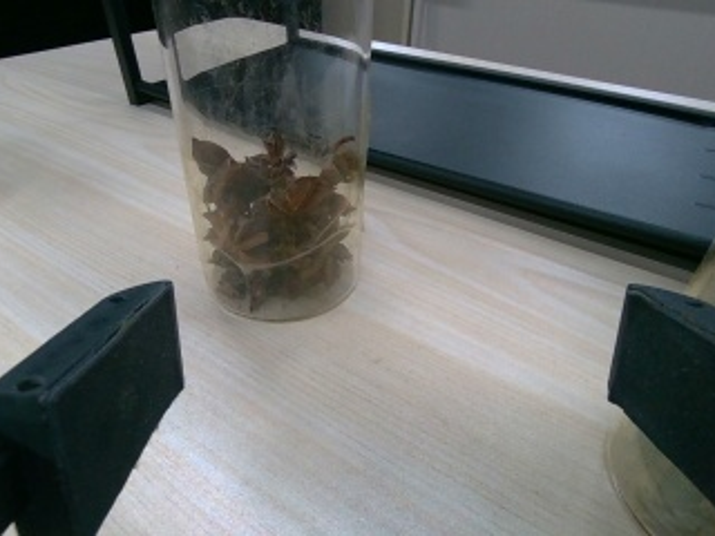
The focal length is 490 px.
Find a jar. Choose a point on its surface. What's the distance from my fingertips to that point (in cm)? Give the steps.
Where the fingertips would meet: pixel (386, 305), depth: about 11.2 cm
Jar: pixel (267, 59), depth: about 13.4 cm
Forward = object depth - fingertip depth = 13.4 - 11.2 = 2.2 cm
Right of the fingertips: about -3.1 cm
Down from the fingertips: about -6.7 cm
Distance = sqrt(forward^2 + right^2 + down^2) = sqrt(2.2^2 + (-3.1)^2 + (-6.7)^2) = 7.7 cm
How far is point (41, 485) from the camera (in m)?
0.060
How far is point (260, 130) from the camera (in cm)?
14.5
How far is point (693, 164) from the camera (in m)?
0.286
